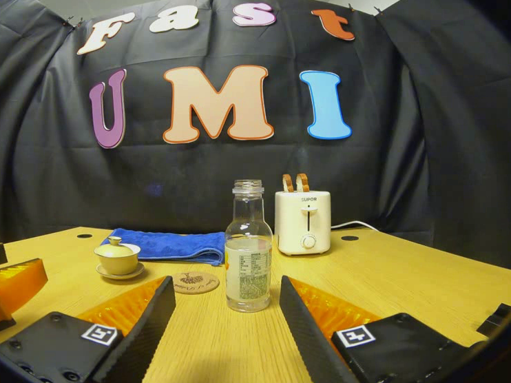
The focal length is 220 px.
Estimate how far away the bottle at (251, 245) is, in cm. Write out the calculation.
Actual size ≈ 6.0 cm
Edge pixels: (224, 245), (271, 246)
Size in the image = √((271 − 224)² + (246 − 245)²) = 47 px
Distance = focal length × actual size ÷ size in the image = 220 × 6.0 ÷ 47 = 28.1 cm
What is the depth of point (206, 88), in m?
0.718
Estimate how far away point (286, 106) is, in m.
0.721
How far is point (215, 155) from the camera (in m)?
0.737
